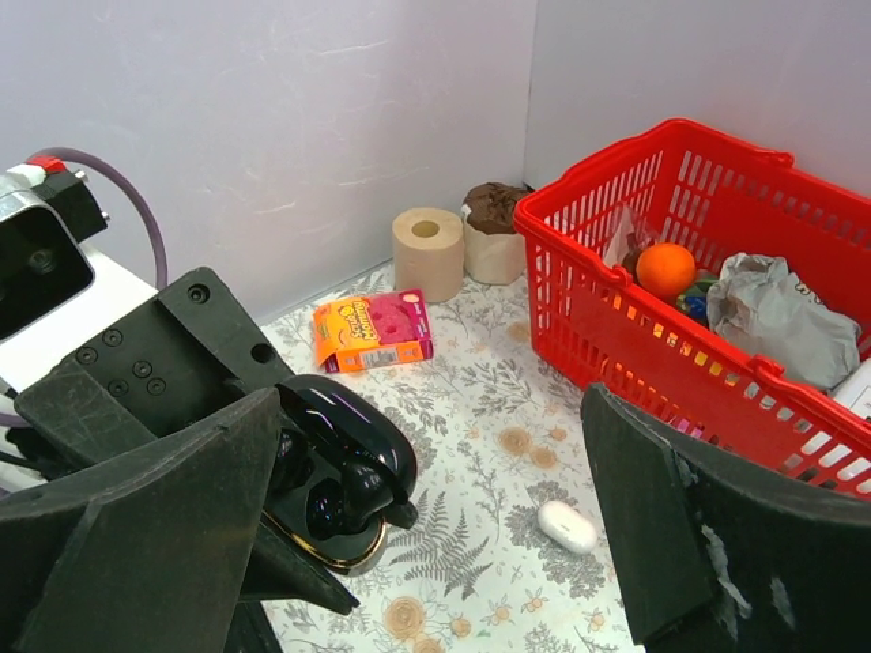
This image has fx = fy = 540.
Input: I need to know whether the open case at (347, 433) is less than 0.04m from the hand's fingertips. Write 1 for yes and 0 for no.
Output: 1
